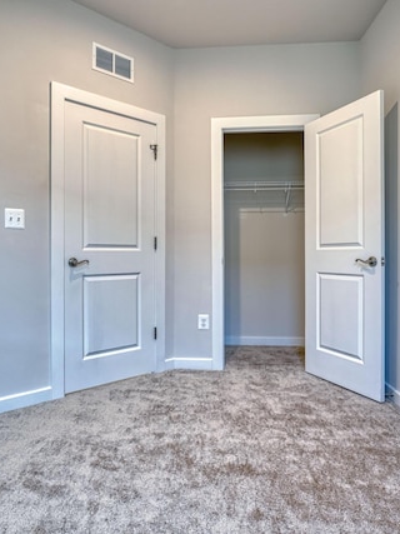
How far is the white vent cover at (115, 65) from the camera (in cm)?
243.0
